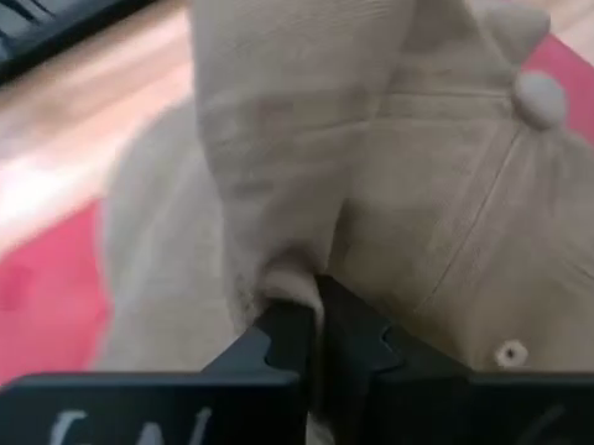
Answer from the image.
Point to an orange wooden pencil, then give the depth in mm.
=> I can't answer that: there isn't an orange wooden pencil in the photo.
how far past the spot at column 266, row 228 is the spot at column 162, row 179, depth-wise
Tell me briefly.
=> The spot at column 162, row 179 sits 67 mm further back.
how far away is the spot at column 529, row 352 from the camera in this shot
Tell me briefly.
=> Roughly 124 mm.
